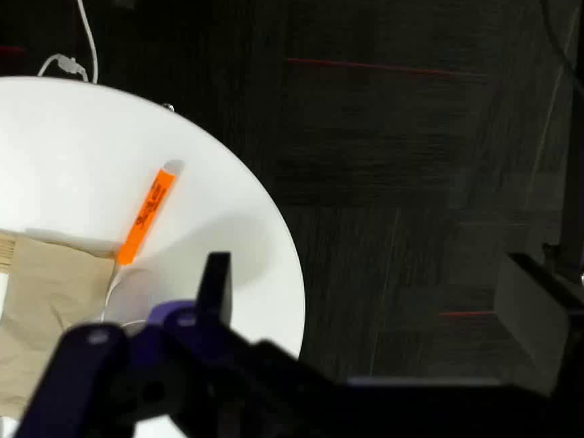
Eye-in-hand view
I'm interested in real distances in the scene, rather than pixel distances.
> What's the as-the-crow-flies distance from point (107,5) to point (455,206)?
1.16 m
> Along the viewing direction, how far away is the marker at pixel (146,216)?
0.55 m
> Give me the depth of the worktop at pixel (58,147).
0.50 m
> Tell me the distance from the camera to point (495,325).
1.82 m
